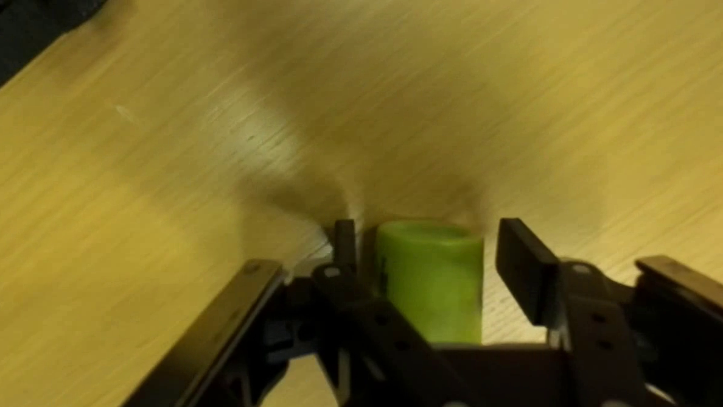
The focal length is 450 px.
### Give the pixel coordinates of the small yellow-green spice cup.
(436, 290)

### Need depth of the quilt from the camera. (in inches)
quilt not visible

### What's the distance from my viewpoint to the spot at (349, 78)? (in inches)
6.5

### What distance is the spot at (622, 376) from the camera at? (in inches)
3.1

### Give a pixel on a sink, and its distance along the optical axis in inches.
no sink in view

